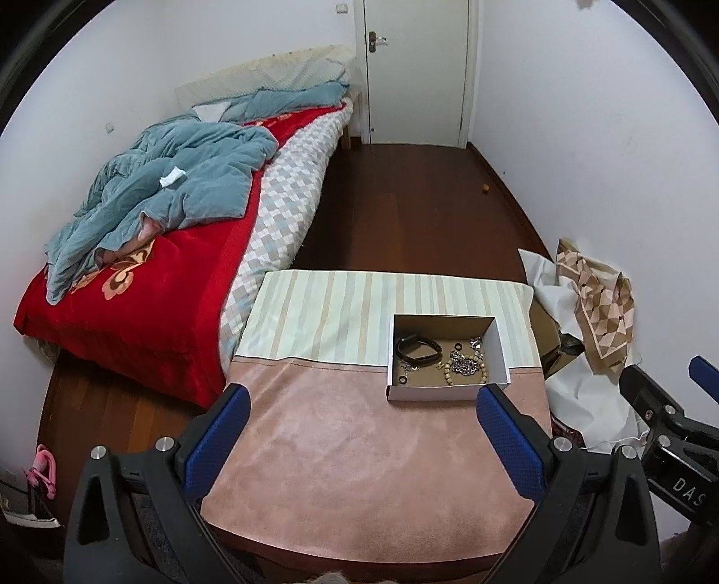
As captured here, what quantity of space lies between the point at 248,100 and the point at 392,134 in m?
1.247

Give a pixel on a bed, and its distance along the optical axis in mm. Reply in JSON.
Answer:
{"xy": [148, 279], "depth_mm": 530}

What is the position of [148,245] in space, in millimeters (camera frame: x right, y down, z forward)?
(-646, -180, 637)

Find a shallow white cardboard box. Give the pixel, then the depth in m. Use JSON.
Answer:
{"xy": [433, 394], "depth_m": 0.386}

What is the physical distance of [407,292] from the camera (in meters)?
0.549

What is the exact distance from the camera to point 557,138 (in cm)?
86.5

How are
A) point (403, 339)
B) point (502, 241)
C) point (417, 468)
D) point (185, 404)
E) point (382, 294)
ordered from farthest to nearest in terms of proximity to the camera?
1. point (502, 241)
2. point (185, 404)
3. point (382, 294)
4. point (403, 339)
5. point (417, 468)

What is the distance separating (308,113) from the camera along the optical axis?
130.6 centimetres

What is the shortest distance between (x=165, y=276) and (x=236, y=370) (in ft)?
1.004

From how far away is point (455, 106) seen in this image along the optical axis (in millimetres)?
1782

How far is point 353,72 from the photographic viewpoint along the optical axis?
152.5cm

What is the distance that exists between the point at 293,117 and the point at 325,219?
65.6 centimetres

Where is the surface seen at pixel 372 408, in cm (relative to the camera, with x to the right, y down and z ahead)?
(1.7, 16.3, 41.4)

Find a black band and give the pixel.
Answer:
(417, 349)

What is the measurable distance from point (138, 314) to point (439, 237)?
1301 millimetres

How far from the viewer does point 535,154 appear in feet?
3.602

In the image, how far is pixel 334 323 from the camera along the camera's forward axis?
50.6 cm

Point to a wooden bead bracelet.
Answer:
[467,370]

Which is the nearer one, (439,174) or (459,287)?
(459,287)

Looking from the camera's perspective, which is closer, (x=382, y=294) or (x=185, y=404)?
(x=382, y=294)

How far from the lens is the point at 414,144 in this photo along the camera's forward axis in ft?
7.006
